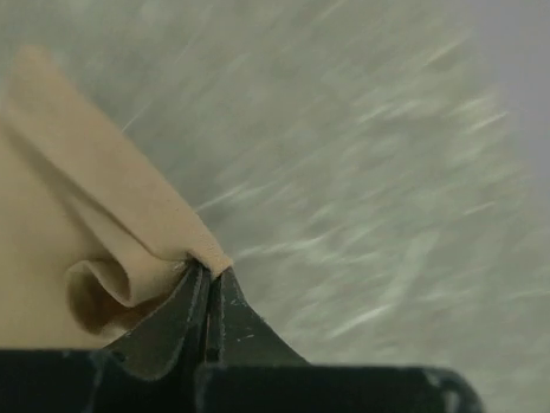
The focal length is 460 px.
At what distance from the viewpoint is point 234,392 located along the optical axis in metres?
0.032

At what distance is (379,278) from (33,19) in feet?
1.151

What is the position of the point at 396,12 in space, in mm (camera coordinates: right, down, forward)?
(113, -181, 447)

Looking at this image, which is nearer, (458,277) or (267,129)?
(267,129)

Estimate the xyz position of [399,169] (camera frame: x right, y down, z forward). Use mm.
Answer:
(118, -35, 457)

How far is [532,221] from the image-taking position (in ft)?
2.002

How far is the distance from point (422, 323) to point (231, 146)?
0.936 feet

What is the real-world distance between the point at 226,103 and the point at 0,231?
0.185 metres

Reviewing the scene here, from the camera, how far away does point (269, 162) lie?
1.201 ft

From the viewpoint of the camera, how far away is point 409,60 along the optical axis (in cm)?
46.1

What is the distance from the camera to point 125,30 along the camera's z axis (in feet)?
0.971

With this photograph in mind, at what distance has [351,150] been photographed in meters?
0.419

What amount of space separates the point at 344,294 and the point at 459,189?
0.192 meters

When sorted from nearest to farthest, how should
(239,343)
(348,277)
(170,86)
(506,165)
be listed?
(239,343)
(170,86)
(348,277)
(506,165)

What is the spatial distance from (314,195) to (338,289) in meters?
0.088

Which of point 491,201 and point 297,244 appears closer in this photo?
point 297,244

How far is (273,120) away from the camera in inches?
14.48

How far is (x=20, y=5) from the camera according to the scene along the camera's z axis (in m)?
0.258

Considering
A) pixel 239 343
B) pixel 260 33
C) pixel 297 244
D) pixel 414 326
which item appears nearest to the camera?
pixel 239 343

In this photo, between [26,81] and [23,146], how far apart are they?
0.058 m

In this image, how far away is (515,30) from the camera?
464 millimetres

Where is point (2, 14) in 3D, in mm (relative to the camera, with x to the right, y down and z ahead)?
(-156, -110, 253)

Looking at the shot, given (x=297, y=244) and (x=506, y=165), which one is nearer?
(x=297, y=244)
